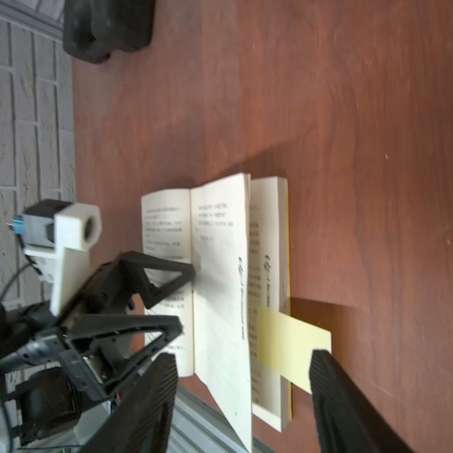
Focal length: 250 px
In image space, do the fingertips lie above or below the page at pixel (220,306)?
below
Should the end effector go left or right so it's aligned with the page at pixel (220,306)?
left
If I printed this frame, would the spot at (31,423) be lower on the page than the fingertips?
yes
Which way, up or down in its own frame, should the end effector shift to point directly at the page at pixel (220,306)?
down
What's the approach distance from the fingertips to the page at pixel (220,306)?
13.9 centimetres
